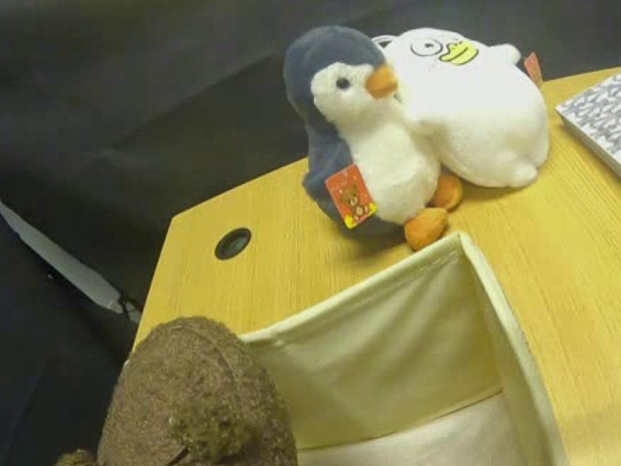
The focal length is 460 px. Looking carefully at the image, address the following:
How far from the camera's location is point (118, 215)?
86.5cm

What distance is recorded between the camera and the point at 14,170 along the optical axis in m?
0.765

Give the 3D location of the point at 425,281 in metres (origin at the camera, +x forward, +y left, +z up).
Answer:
(0.198, -0.051, -0.023)

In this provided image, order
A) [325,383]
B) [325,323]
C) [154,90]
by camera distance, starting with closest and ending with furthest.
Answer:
[325,323]
[325,383]
[154,90]

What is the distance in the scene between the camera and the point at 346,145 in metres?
0.404

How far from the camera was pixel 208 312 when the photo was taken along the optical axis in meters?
0.521

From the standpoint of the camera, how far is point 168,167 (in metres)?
0.799

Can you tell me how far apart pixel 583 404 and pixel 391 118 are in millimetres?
300

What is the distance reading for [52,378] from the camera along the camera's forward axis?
733mm

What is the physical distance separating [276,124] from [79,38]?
0.373 meters

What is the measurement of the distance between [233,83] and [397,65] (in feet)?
1.207

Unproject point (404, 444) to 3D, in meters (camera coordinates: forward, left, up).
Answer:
(0.292, -0.071, -0.169)

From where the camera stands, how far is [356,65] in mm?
359

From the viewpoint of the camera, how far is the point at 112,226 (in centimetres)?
88.3

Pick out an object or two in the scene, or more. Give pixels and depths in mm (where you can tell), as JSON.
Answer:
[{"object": "plush penguin", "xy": [349, 132], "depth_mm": 395}, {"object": "white plush duck", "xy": [478, 101], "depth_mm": 385}, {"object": "brown fuzzy shoe", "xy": [182, 454]}]

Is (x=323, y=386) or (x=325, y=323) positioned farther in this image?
(x=323, y=386)

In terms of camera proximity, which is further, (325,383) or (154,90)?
(154,90)

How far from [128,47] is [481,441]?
0.751 m
